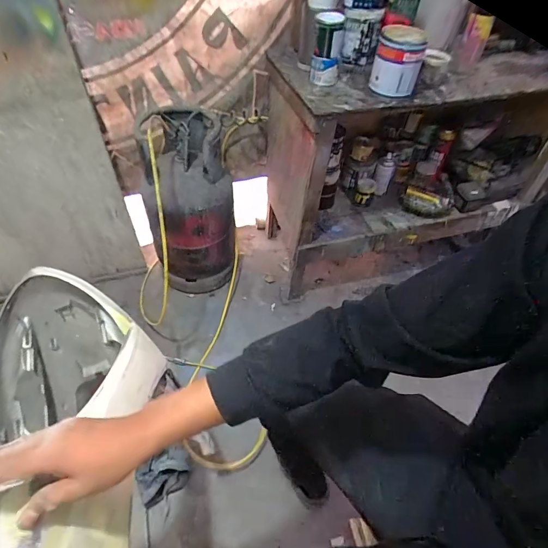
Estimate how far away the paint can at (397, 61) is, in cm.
90.3
